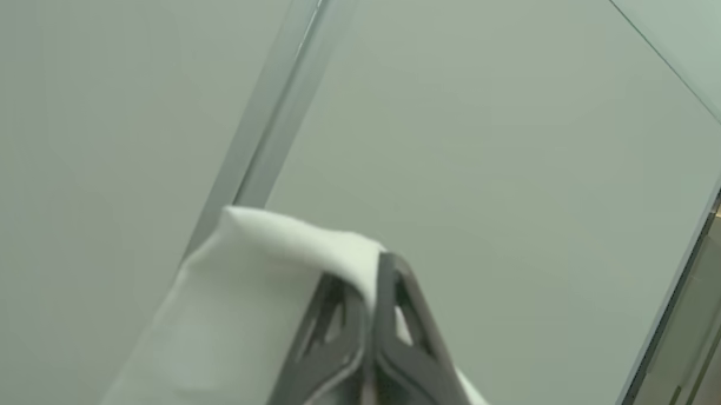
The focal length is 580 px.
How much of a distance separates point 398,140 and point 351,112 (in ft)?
0.211

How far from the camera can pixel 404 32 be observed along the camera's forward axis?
0.597 m

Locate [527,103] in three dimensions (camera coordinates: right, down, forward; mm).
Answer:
(200, -119, 705)

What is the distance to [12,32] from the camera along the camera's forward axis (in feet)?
1.401

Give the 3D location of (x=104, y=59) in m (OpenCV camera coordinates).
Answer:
(-0.207, -0.116, 0.463)

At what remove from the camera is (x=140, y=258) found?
0.505 metres

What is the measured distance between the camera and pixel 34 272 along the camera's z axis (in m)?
0.462

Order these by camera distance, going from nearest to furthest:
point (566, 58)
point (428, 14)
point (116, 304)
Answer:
1. point (116, 304)
2. point (428, 14)
3. point (566, 58)

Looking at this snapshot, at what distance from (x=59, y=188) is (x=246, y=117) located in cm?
17.2

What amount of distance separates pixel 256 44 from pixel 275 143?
0.090 meters

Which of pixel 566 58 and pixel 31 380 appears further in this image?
pixel 566 58

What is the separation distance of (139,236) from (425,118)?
0.319 metres

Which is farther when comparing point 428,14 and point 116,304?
point 428,14

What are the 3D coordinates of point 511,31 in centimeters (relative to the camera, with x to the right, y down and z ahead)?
(17.2, -19.5, 67.3)

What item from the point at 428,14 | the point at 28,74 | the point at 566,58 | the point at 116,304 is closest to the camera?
the point at 28,74

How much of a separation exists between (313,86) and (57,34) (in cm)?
22.3

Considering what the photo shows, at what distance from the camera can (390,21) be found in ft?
1.926

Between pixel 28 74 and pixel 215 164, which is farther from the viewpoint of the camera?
pixel 215 164

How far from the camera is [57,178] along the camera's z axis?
18.11 inches

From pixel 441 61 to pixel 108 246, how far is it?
0.383 m

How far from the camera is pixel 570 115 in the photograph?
0.749m

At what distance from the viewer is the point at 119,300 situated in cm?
50.3

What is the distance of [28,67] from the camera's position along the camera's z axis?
436mm
